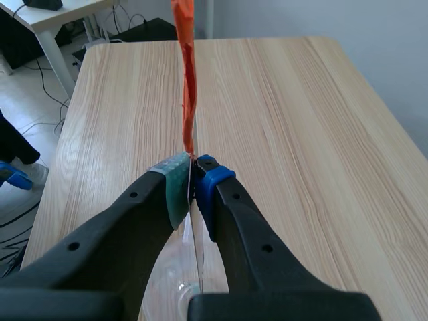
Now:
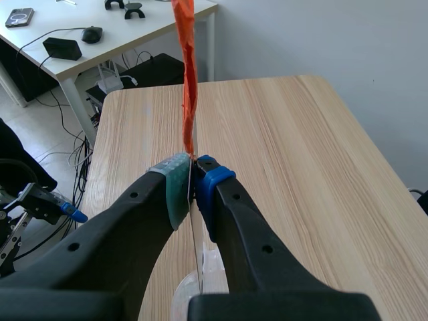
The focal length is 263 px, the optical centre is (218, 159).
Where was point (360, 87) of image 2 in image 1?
[372, 56]
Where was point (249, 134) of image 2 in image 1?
[248, 95]
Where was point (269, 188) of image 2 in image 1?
[270, 154]
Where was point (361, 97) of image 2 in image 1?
[372, 68]
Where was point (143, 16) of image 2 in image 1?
out of view
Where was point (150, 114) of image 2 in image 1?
[137, 70]
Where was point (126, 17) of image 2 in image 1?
out of view
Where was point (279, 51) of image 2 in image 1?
[284, 15]
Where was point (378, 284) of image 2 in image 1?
[394, 265]
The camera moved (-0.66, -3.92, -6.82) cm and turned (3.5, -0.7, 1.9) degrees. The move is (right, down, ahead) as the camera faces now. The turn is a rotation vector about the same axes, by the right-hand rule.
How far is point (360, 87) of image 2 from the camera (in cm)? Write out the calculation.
Same point in image 1: (372, 56)
Lens distortion: small
With the camera's turn undone = (372, 56) rotated by (-3.5, 0.7, -1.9) degrees = (370, 68)
Shift in y = 68 - 87 = -19 px
Pixels from centre = 68 - 159 = -91 px
Depth = (focal length * move down - pixels from centre * move ahead) / shift = (263 * (-3.92) - (-91) * (-6.82)) / (-19) = (-1030.96 - 620.62) / (-19) = -1651.58 / (-19) = 86.9 cm
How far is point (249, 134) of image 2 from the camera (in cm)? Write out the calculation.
Same point in image 1: (248, 95)
Lens distortion: small
With the camera's turn undone = (248, 95) rotated by (-3.5, 0.7, -1.9) degrees = (249, 111)
Shift in y = 111 - 134 = -23 px
Pixels from centre = 111 - 159 = -48 px
Depth = (focal length * move down - pixels from centre * move ahead) / shift = (263 * (-3.92) - (-48) * (-6.82)) / (-23) = (-1030.96 - 327.36) / (-23) = -1358.32 / (-23) = 59.1 cm
